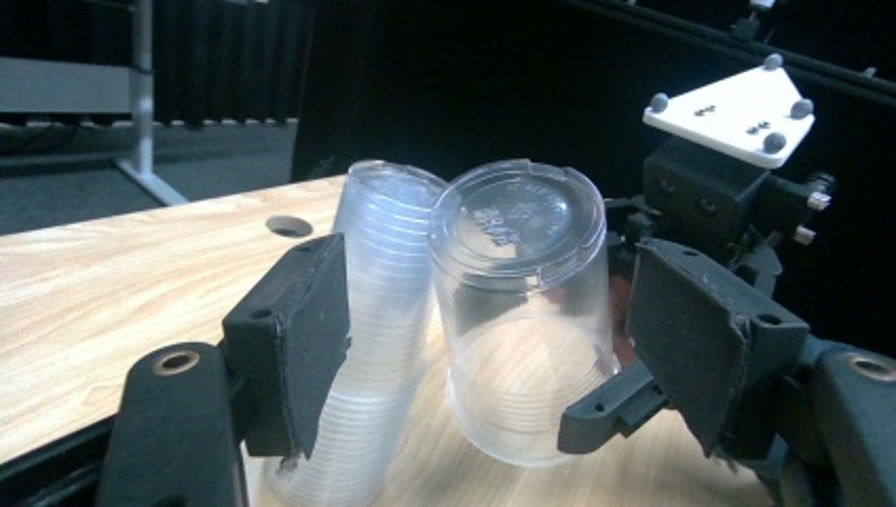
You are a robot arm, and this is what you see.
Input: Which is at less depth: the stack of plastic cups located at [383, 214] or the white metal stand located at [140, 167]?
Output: stack of plastic cups
